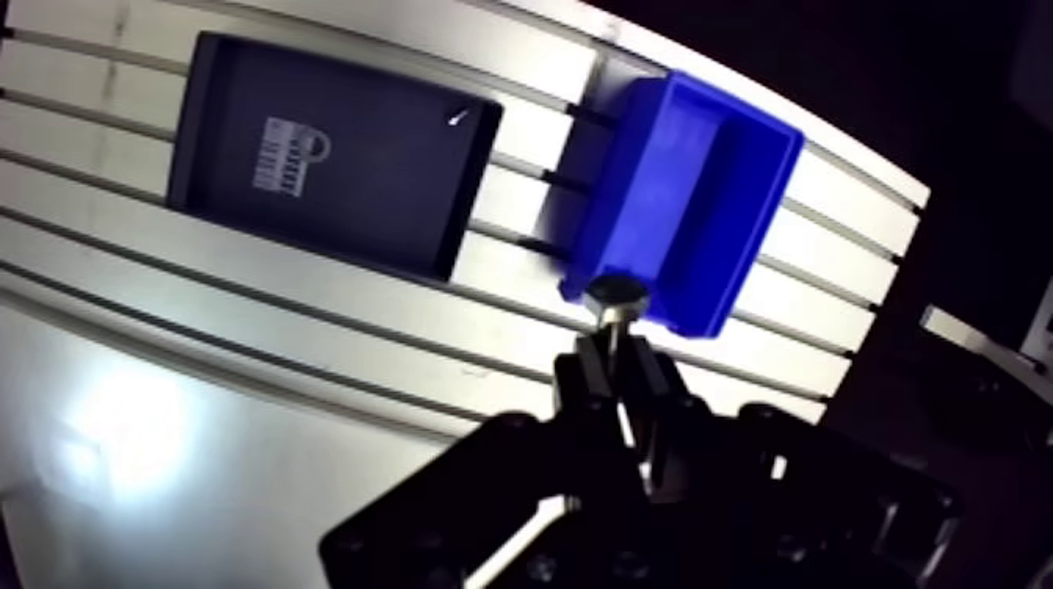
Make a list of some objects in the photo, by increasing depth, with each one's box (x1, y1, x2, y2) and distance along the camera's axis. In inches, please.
1. black plastic tray: [166, 33, 501, 280]; 15.4 in
2. blue plastic bin: [561, 72, 804, 337]; 16.7 in

